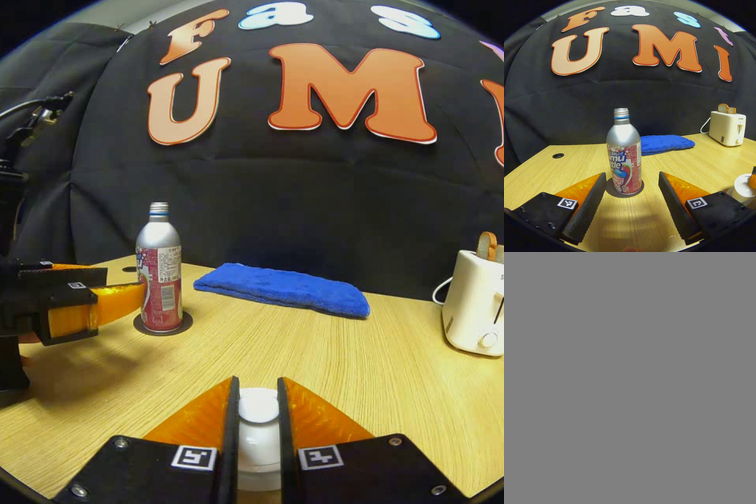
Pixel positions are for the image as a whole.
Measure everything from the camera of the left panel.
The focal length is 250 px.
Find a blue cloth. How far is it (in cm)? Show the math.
Pixel: (283, 290)
Edges: (205, 275), (368, 302)
Size in pixels = sqrt((368 - 205)^2 + (302 - 275)^2) = 165 px
Real size ≈ 35.6 cm
Depth = focal length * real size / size in pixels = 250 * 35.6 / 165 = 53.9 cm
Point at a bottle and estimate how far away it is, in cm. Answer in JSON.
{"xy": [159, 268], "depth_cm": 32.3}
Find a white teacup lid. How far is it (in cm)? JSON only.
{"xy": [259, 408], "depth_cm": 11.5}
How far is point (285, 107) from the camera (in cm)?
43.9
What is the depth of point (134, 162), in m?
0.630
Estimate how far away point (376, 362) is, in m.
0.298
